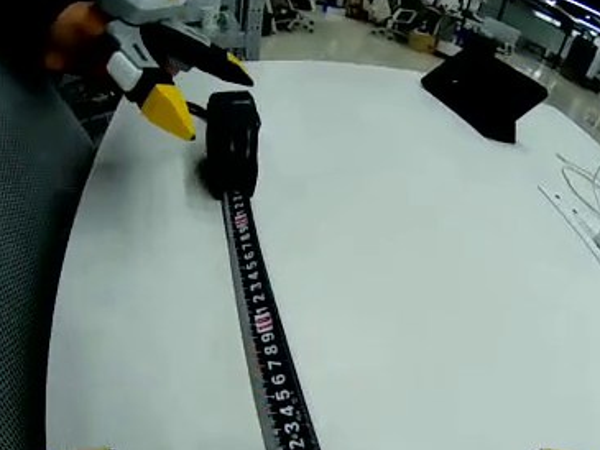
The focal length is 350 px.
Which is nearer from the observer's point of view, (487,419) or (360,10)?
(487,419)

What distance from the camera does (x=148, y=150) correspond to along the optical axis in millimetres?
379

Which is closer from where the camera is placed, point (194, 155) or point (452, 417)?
point (452, 417)

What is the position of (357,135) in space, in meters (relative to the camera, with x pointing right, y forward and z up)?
(0.072, 0.437, 0.117)

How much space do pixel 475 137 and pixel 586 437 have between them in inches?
18.06

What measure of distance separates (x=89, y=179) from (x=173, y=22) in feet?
0.618

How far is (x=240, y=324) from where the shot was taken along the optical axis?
0.226 metres

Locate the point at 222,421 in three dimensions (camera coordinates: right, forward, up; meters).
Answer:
(-0.047, 0.176, -0.112)

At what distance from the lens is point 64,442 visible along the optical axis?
14.8 centimetres

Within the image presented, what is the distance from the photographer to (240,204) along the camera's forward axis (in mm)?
299

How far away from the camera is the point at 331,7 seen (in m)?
4.839

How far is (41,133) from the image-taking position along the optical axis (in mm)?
282

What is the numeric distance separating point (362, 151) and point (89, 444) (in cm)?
39.1

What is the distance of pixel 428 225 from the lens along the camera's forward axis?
32.1 cm

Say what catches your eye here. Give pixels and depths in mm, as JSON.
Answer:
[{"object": "case", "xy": [230, 138], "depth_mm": 285}]

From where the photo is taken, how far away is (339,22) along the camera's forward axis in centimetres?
471.8

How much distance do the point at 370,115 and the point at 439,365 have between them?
1.247ft

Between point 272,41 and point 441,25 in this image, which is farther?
point 441,25
